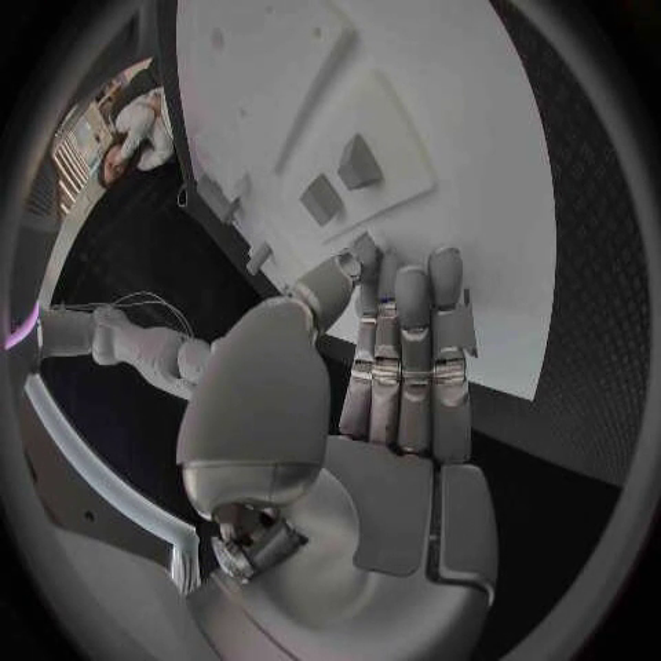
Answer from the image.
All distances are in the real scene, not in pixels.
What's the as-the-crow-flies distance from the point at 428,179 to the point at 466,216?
2.6 cm.

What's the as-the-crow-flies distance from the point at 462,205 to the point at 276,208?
16.7 cm.

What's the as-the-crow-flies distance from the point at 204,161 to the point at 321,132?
20.4 cm.

